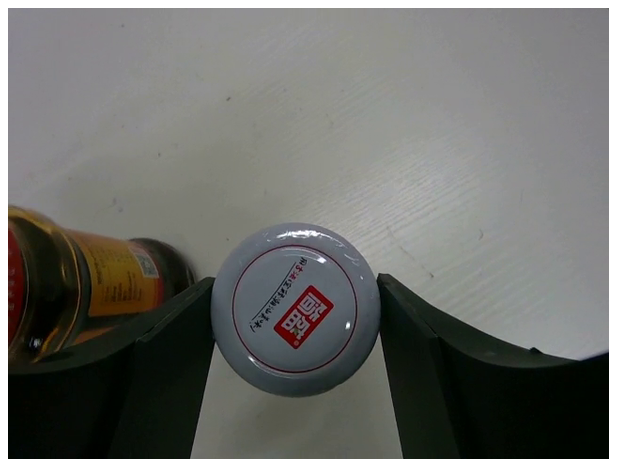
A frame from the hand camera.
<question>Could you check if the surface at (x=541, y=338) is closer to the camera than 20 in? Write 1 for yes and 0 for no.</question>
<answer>1</answer>
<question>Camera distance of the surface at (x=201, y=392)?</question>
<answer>4.8 in</answer>
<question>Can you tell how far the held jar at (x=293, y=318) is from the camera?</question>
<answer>5.1 in</answer>
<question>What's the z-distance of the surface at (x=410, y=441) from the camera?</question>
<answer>3.9 in</answer>
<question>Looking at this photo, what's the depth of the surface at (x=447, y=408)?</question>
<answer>2.8 in</answer>
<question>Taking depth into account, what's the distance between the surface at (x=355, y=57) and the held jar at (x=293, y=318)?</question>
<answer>7.5 in</answer>
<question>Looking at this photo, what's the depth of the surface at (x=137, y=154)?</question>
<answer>10.1 in</answer>
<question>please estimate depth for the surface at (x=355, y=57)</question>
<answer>9.5 in</answer>
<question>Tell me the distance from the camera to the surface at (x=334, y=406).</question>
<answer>8.4 in</answer>
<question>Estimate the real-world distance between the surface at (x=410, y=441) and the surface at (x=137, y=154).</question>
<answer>9.6 in</answer>
